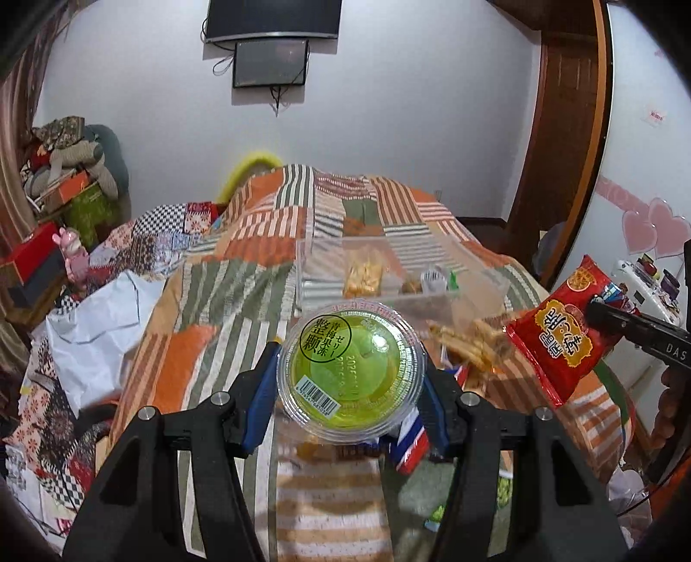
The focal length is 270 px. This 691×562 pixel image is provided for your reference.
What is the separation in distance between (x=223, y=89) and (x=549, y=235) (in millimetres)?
2253

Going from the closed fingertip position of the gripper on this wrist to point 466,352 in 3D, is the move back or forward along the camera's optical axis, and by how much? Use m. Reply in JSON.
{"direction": "forward", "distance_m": 0.097}

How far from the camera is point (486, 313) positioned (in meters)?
0.305

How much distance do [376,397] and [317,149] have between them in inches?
63.28

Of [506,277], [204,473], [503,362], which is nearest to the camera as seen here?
[204,473]

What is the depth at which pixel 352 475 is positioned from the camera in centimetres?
17.1

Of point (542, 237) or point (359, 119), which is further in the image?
point (542, 237)

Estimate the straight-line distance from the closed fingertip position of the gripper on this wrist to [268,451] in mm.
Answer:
142

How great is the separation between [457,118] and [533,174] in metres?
0.845

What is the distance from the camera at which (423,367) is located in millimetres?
95

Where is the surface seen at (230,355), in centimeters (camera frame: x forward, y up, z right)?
(28.2, -8.9, -13.6)

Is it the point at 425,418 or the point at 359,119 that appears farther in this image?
the point at 359,119

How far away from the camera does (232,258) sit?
1.304 ft

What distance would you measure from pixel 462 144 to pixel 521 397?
6.372ft

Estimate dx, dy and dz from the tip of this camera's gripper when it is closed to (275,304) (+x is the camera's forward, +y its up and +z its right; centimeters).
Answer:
(22.0, 0.0, -9.6)

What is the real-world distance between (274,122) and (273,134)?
2.71 inches

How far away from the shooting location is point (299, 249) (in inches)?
15.83

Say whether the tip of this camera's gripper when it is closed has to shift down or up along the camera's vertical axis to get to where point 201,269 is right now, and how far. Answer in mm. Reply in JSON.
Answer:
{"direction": "up", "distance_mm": 52}

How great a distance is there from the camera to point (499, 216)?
2.196 m

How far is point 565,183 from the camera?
1.403 m

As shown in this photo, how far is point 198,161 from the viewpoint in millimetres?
1270

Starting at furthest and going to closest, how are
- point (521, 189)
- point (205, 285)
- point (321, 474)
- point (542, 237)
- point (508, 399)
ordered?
point (521, 189) > point (542, 237) > point (205, 285) > point (508, 399) > point (321, 474)

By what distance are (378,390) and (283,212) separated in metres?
0.580

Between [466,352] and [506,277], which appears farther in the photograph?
[506,277]

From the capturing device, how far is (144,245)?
2.473 ft

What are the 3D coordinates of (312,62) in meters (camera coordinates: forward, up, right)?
(1.111, 1.208, -0.188)

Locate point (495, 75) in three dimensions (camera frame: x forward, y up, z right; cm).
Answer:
(132.4, 154.2, 113.0)
